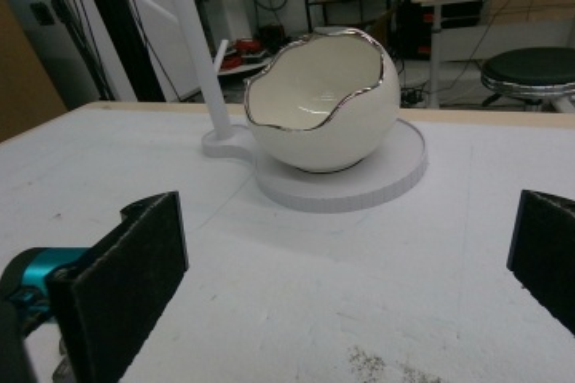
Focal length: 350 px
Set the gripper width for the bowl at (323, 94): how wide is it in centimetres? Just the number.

12.5

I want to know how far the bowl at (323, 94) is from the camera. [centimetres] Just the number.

34.7

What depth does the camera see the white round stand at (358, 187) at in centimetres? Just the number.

28.8

